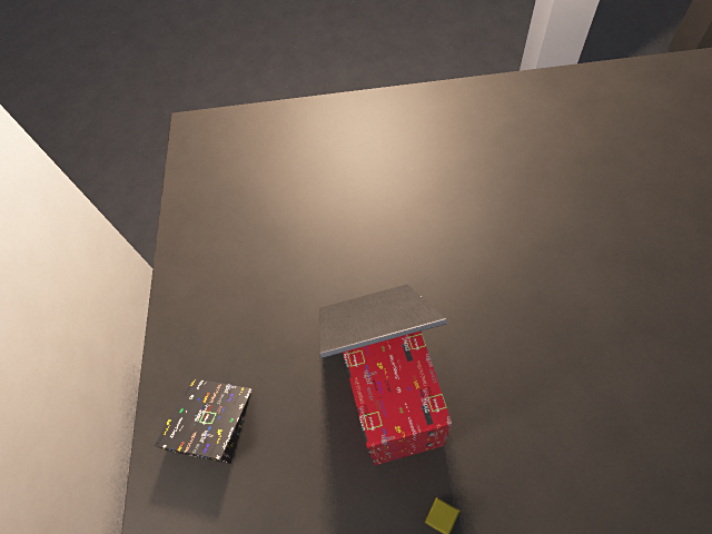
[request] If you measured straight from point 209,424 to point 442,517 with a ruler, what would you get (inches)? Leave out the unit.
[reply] 9.0
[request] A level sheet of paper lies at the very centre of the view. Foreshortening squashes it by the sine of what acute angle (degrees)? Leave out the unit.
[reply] 62
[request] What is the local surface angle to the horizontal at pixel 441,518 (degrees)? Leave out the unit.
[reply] 0
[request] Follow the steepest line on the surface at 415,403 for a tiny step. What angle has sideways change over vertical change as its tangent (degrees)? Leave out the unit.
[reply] 90
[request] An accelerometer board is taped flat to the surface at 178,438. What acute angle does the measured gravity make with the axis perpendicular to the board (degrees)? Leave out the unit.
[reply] 23
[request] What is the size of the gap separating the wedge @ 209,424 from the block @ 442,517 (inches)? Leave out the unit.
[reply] 7.4
